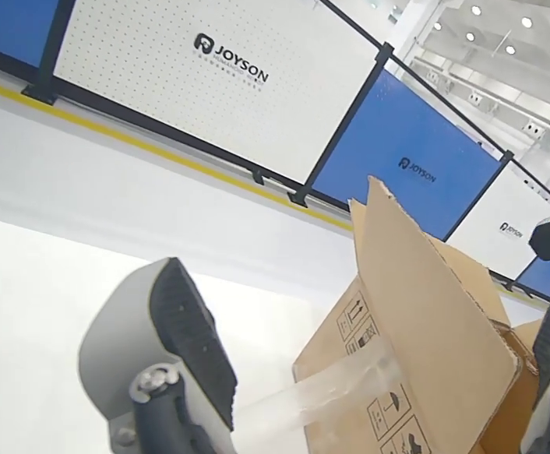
Query: what depth is point (498, 27) at
Result: 8.47 m
Query: At what distance from the camera does point (74, 122) appear?
Result: 2.13 m
Query: Which object has the greater depth, point (240, 359) or the box near (410, 326)?
Result: Point (240, 359)
Query: Depth-wise, which is further back, point (385, 149) or point (100, 152)?
Result: Point (385, 149)
